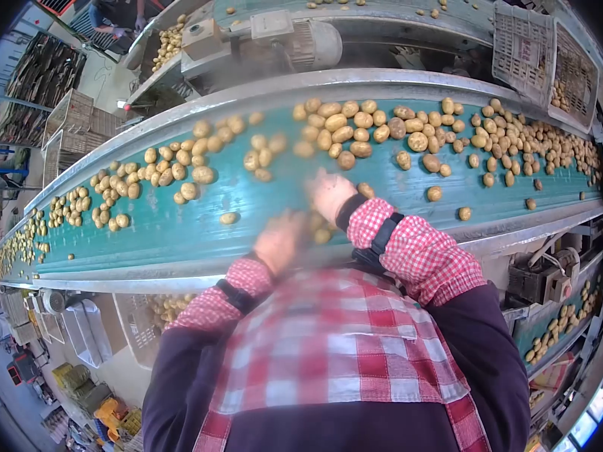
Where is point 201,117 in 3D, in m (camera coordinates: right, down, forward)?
(-0.254, -0.280, 0.508)

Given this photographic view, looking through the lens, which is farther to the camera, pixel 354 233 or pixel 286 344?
pixel 354 233

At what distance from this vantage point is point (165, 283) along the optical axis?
52.0 cm

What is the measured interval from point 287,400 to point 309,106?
1.782 ft

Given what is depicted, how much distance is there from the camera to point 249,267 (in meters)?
0.41

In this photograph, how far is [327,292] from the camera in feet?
0.92

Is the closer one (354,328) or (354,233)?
(354,328)

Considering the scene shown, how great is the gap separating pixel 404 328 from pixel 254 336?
160mm

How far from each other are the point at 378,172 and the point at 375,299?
0.37m

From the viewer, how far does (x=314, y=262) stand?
54.2 centimetres

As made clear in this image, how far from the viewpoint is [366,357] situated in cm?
17.7

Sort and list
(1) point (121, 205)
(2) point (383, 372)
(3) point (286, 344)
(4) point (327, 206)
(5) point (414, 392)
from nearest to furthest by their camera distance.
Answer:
(5) point (414, 392), (2) point (383, 372), (3) point (286, 344), (4) point (327, 206), (1) point (121, 205)

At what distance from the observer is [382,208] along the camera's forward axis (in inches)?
14.23

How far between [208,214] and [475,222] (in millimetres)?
724

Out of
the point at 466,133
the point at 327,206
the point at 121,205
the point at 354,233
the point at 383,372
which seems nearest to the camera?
the point at 383,372

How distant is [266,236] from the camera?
1.481 ft

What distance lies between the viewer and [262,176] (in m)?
0.52

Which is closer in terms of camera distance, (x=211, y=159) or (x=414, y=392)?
(x=414, y=392)

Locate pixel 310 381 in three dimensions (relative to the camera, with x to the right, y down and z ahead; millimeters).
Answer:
(8, 130, 163)

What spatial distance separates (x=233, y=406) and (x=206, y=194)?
50.9cm

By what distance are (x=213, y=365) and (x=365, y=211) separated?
0.30 metres

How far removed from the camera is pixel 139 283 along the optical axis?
529 millimetres

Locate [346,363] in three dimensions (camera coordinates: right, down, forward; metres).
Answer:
(0.040, 0.119, 0.173)
